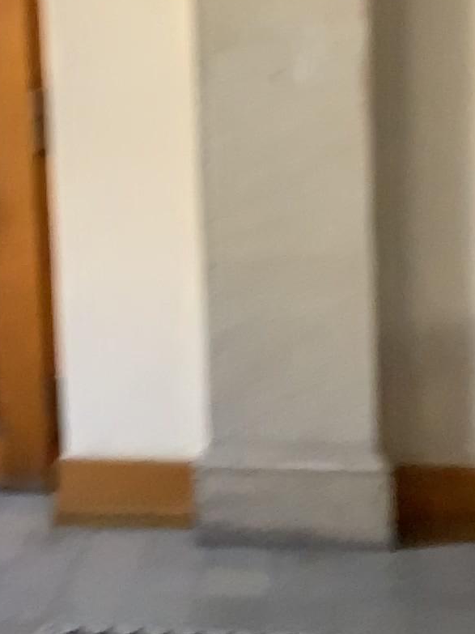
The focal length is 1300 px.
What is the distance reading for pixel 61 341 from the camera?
4255 millimetres

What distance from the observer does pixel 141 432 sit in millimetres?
4285

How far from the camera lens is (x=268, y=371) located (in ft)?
13.4

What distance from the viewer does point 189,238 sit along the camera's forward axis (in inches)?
161

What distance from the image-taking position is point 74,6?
4005 mm

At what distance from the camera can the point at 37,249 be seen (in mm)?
4427

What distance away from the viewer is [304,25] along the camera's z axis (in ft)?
12.7

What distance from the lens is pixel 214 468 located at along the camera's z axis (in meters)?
4.15
